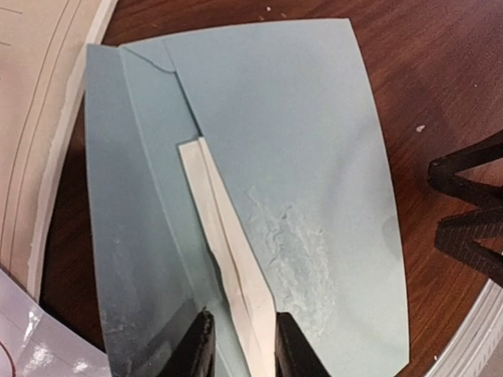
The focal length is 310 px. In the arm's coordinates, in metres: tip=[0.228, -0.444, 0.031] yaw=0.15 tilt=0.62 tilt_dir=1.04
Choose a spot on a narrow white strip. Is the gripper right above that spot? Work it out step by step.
Narrow white strip: at (249, 296)
Spot straight below the gripper: (224, 305)
Error right in the picture: about 0.010 m
Error up in the picture: about 0.001 m
Picture right, in the arm's axes = (cos(yaw), sin(yaw)) = (cos(0.15), sin(0.15)) = (0.989, 0.149)
Picture up, in the arm's axes = (-sin(yaw), cos(yaw)) = (-0.149, 0.989)
Move = error right * picture right + error up * picture up = 0.010 * (0.989, 0.149) + 0.001 * (-0.149, 0.989) = (0.010, 0.002) m
Target = tip + move = (0.228, -0.444) + (0.010, 0.002) = (0.238, -0.442) m
Distance to move = sqrt(0.010^2 + 0.002^2) = 0.010 m
Lined up (within 0.02 m)? 0.010 < 0.02, so yes
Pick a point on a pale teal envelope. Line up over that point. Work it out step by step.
Pale teal envelope: at (276, 94)
Spot straight below the gripper: (224, 305)
Error right in the picture: about 0.021 m
Error up in the picture: about 0.082 m
Picture right, in the arm's axes = (cos(yaw), sin(yaw)) = (cos(0.15), sin(0.15)) = (0.989, 0.149)
Picture up, in the arm's axes = (-sin(yaw), cos(yaw)) = (-0.149, 0.989)
Move = error right * picture right + error up * picture up = 0.021 * (0.989, 0.149) + 0.082 * (-0.149, 0.989) = (0.009, 0.084) m
Target = tip + move = (0.228, -0.444) + (0.009, 0.084) = (0.237, -0.360) m
Distance to move = sqrt(0.009^2 + 0.084^2) = 0.084 m
Lined up already (within 0.02 m)? 0.084 >= 0.02, so no
